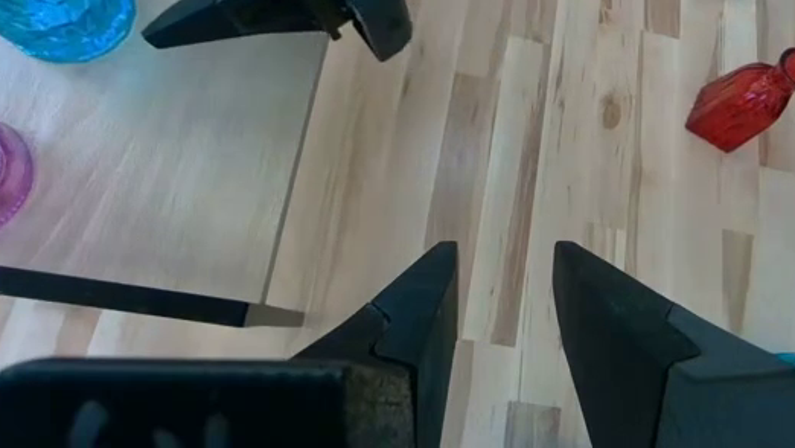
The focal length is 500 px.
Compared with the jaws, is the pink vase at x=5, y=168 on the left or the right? left
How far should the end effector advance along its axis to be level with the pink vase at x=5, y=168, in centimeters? 11.5
